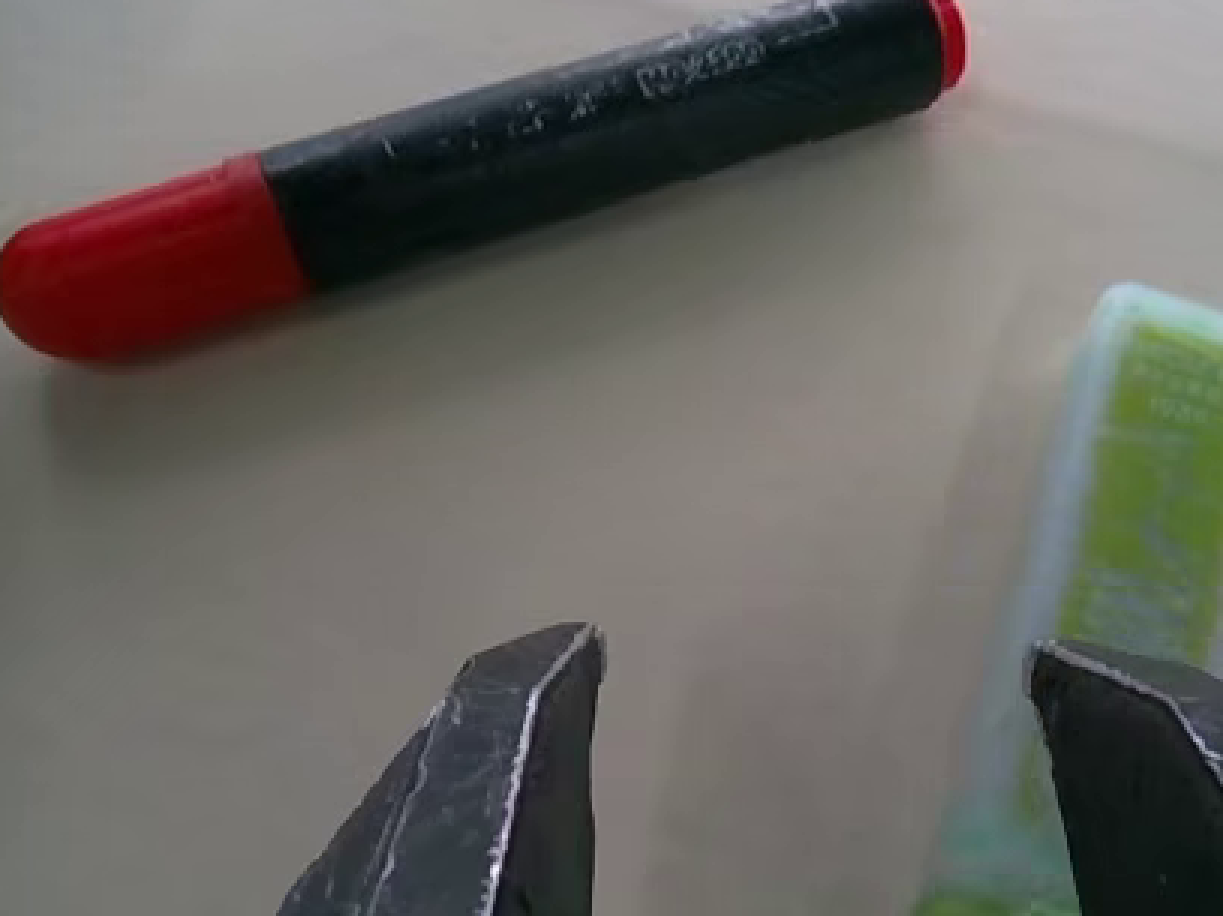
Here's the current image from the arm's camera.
Checking: how far is the marker at x=130, y=274 from my camera right now?
In camera coordinates, the marker at x=130, y=274 has a depth of 13.2 cm.
How long is the marker at x=130, y=274, as best you can tell?
The estimated length of the marker at x=130, y=274 is 11.9 cm.
What would you say the width of the marker at x=130, y=274 is?
To grasp the marker at x=130, y=274, the gripper must open about 1.7 cm.
